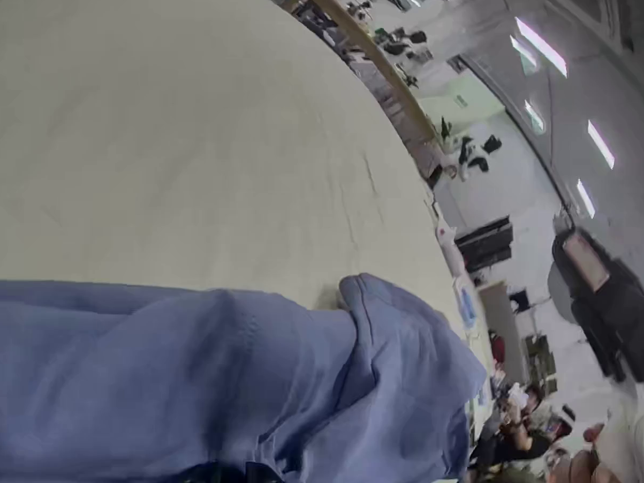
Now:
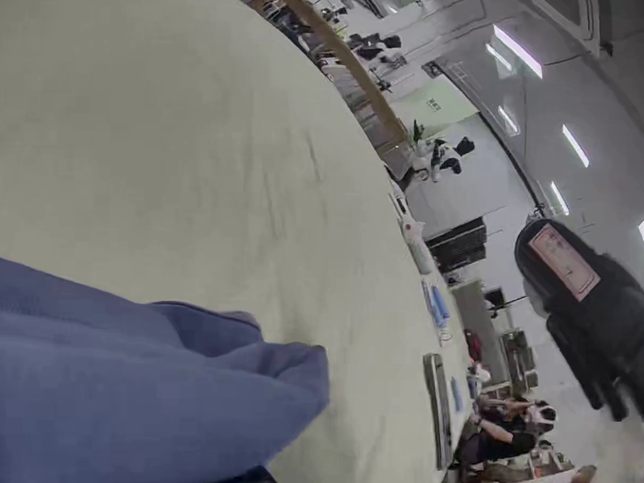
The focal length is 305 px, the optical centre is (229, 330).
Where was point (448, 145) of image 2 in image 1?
[475, 143]
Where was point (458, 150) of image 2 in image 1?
[485, 148]
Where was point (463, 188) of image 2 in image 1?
[491, 187]
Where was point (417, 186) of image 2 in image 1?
[445, 184]
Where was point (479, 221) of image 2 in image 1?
[506, 220]
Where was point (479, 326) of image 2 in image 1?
[503, 328]
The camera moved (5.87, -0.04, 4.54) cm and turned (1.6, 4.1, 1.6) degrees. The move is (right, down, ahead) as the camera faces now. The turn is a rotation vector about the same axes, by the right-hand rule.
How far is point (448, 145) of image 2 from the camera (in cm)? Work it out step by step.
Same point in image 1: (475, 143)
Lens distortion: too large to triangulate
Depth by eye ≈ 262.2 cm
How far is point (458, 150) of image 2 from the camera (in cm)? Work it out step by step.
Same point in image 1: (485, 148)
Lens distortion: too large to triangulate
Depth by eye ≈ 260.7 cm
